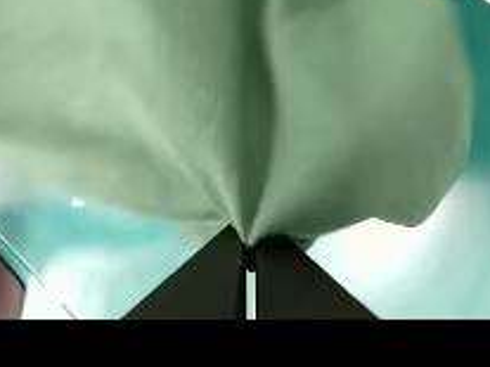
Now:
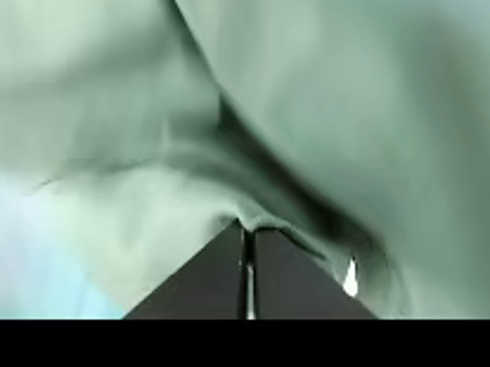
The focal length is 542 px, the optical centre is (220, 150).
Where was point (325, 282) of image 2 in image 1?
on the gripper
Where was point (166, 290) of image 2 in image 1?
on the gripper
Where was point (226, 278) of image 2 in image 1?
on the gripper
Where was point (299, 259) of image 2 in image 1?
on the gripper
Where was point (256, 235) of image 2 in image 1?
on the gripper
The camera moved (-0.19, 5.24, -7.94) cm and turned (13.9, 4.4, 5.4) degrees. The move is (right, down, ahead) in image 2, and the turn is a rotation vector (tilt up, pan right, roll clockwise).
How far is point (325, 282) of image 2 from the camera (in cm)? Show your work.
Match in image 1: it moves with the camera, so can't triangulate
Estimated depth ≈ 12.0 cm
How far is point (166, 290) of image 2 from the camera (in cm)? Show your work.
Match in image 1: it moves with the camera, so can't triangulate
Estimated depth ≈ 11.6 cm
